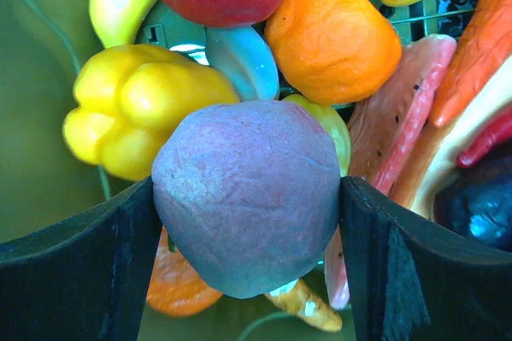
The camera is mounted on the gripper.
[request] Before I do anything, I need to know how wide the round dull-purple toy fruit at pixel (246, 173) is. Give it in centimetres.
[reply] 6 centimetres.
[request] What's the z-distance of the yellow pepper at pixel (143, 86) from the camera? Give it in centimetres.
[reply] 16 centimetres.
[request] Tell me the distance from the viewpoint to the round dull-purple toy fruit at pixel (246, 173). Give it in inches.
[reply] 4 inches.
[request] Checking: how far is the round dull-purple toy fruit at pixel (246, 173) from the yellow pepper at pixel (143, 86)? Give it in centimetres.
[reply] 7 centimetres.
